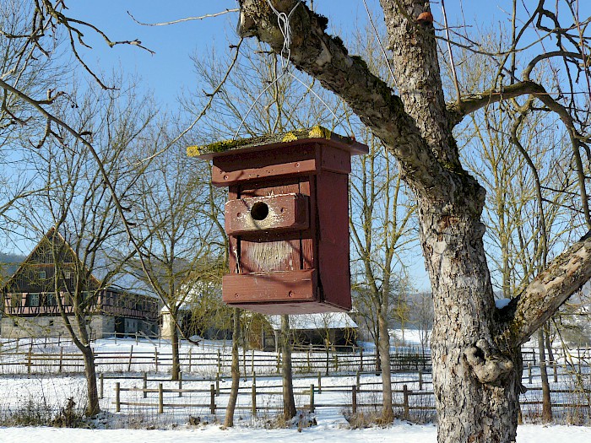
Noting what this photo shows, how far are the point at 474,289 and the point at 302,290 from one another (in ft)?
2.58

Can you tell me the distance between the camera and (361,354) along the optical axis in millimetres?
25906

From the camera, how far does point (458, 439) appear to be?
2637 millimetres

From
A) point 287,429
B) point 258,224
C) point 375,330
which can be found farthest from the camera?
point 375,330

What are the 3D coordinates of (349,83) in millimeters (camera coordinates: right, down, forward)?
(186, -474, 2068)

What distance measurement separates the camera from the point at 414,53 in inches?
121

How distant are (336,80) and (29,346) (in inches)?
1225

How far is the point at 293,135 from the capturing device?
105 inches

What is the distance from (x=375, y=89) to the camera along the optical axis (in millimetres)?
2174

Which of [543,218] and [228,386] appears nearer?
[543,218]

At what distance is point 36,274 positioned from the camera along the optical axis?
16.4m

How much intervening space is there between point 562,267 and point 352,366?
2563 centimetres

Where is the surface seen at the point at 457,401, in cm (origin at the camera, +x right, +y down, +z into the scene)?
(71, 79, 265)

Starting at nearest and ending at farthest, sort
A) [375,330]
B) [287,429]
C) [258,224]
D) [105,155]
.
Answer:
[258,224] → [287,429] → [105,155] → [375,330]

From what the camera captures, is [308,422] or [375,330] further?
[375,330]

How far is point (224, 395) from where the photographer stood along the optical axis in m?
19.0

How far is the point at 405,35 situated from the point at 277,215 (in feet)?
3.96

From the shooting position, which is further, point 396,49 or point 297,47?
point 396,49

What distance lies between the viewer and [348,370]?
2617cm

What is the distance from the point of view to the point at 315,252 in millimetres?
2664

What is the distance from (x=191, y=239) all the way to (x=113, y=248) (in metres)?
2.55

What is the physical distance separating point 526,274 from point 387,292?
3.19m

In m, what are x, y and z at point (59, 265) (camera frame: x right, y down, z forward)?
(-6.12, 1.14, 15.66)
